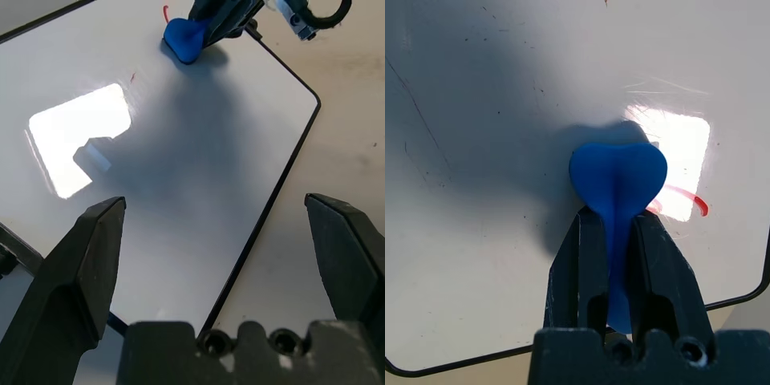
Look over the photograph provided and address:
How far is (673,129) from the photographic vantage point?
0.418 ft

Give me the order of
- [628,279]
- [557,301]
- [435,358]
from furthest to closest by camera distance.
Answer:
[435,358] → [628,279] → [557,301]

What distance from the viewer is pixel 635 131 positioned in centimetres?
12.7

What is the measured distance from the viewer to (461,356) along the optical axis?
0.562 ft

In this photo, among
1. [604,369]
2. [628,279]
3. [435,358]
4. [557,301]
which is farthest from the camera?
[435,358]

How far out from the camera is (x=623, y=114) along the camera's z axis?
0.403ft

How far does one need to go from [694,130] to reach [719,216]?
0.049m

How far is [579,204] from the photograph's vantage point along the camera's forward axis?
0.458 ft

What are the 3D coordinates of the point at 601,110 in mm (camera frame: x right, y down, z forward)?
(9, -32, 121)

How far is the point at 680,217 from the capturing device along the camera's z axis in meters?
0.148

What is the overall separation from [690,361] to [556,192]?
0.087m

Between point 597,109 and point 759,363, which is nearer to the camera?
point 759,363

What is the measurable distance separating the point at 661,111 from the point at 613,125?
20 millimetres

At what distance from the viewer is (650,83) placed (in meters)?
0.118

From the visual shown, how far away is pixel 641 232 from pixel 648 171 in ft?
0.072

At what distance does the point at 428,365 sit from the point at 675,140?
0.560 ft

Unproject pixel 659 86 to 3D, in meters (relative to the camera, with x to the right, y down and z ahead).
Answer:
(0.031, -0.040, 0.118)

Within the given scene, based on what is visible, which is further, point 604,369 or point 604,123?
point 604,123

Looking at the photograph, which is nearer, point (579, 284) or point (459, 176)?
point (579, 284)

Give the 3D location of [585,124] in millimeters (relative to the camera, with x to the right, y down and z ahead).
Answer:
(3, -26, 123)

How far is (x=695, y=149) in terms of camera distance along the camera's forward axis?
0.434ft

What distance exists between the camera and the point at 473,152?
121mm

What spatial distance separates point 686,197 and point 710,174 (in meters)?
0.015
